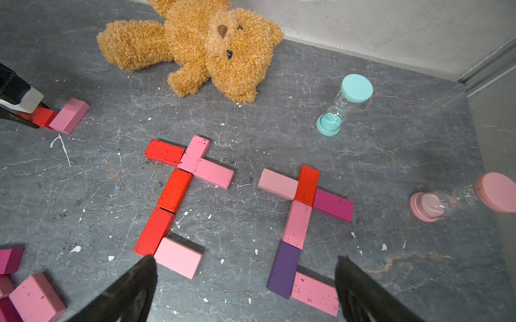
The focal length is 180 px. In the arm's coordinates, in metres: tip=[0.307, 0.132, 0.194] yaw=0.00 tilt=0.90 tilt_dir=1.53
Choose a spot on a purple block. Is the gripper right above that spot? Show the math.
Purple block: at (280, 283)
Going straight down, the gripper lands at: (242, 256)
Error right in the image ≈ 0.050 m
Error up in the image ≈ -0.030 m
Image right, in the arm's axes = (cos(yaw), sin(yaw)) = (cos(0.00), sin(0.00)) = (1.000, 0.000)
Image up, in the arm's axes = (-sin(yaw), cos(yaw)) = (0.000, 1.000)
Move = error right × image right + error up × image up = 0.050 × (1.000, 0.000) + (-0.030) × (0.000, 1.000) = (0.050, -0.030) m
Goal = tip + move = (0.307, 0.132) + (0.050, -0.030) = (0.357, 0.102) m
Length of the move = √(0.050² + (-0.030)²) = 0.058 m
Lined up (within 0.02 m)? 0.058 ≥ 0.02, so no
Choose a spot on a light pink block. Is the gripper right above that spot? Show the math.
Light pink block: at (174, 255)
Going straight down, the gripper lands at: (242, 256)
Error right in the image ≈ -0.093 m
Error up in the image ≈ 0.001 m
Image right, in the arm's axes = (cos(yaw), sin(yaw)) = (cos(0.00), sin(0.00)) = (1.000, 0.000)
Image up, in the arm's axes = (-sin(yaw), cos(yaw)) = (0.000, 1.000)
Move = error right × image right + error up × image up = -0.093 × (1.000, 0.000) + 0.001 × (0.000, 1.000) = (-0.093, 0.001) m
Goal = tip + move = (0.307, 0.132) + (-0.093, 0.001) = (0.214, 0.133) m
Length of the move = √((-0.093)² + 0.001²) = 0.093 m
Lined up (within 0.02 m)? 0.093 ≥ 0.02, so no
